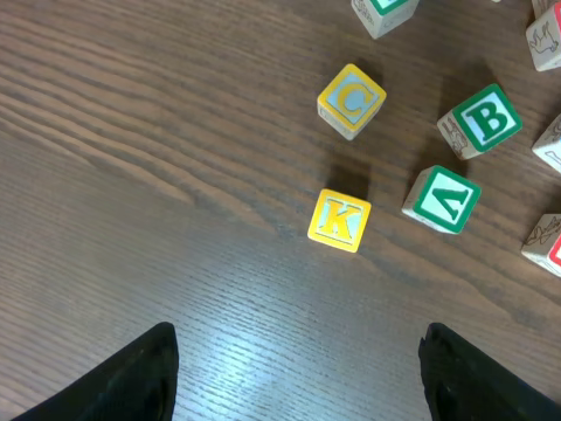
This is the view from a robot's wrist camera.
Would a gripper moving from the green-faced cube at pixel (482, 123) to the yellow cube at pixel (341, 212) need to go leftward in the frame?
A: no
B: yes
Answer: B
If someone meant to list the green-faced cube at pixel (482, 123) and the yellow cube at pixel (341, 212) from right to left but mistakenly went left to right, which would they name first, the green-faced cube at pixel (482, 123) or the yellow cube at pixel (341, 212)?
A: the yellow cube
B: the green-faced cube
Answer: A
